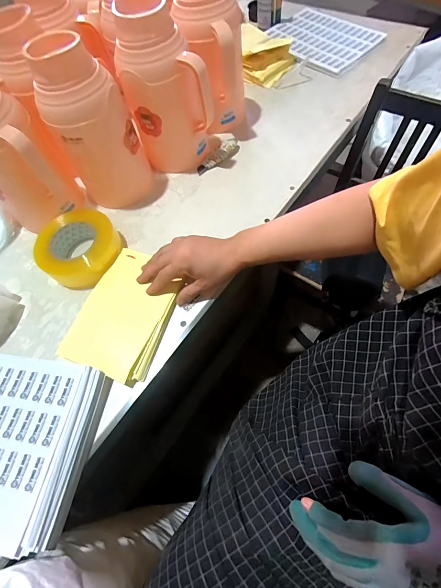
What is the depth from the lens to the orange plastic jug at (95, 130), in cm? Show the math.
Edge pixels: (44, 32), (131, 206)
Actual span across the view ≈ 33.1 cm
Span in the image = √((131 - 44)² + (206 - 32)²) = 195 px
Focal length ≈ 300 px
Distance from the camera = focal length · actual span / span in the image = 300 · 33.1 / 195 = 50.9 cm
